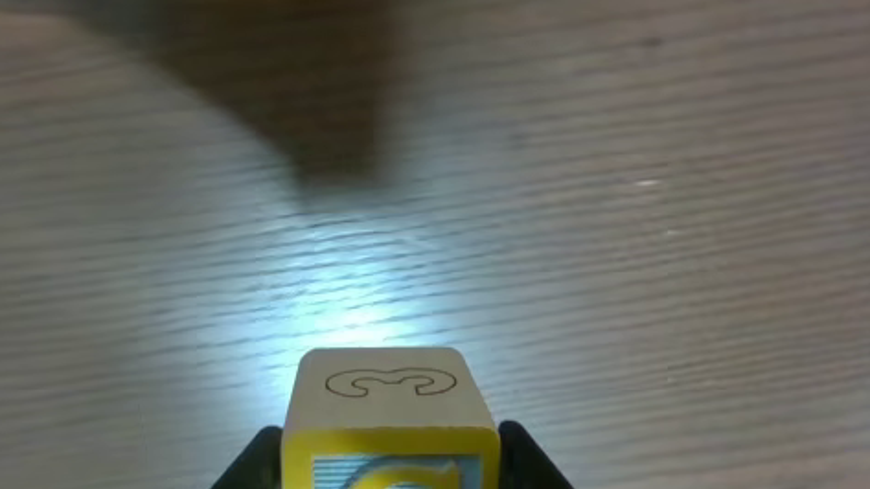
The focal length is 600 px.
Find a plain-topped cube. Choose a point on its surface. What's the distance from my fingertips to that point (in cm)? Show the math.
Where the fingertips would meet: pixel (371, 462), depth ~ 9.5 cm
Plain-topped cube: pixel (392, 442), depth ~ 7.7 cm
Forward = object depth - fingertip depth = 7.7 - 9.5 = -1.8 cm
Right of the fingertips ~ 0.3 cm
Down from the fingertips ~ -0.9 cm
Total distance = sqrt(forward**2 + right**2 + down**2) = sqrt((-1.8)**2 + 0.3**2 + (-0.9)**2) = 2.0 cm
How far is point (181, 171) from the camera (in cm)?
13.9
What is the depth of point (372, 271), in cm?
15.7
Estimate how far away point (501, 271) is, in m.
0.162
